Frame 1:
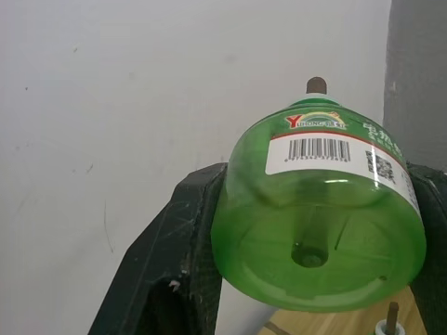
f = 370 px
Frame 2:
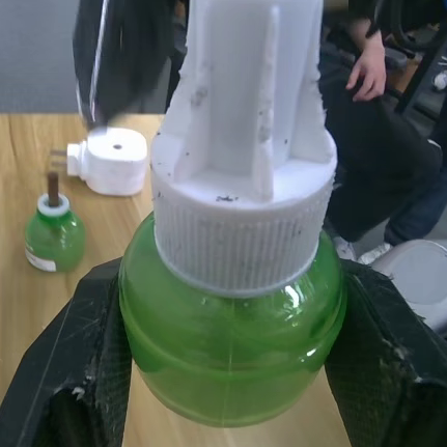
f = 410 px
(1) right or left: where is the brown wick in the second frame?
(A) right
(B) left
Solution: B
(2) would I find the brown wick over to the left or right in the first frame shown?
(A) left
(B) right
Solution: B
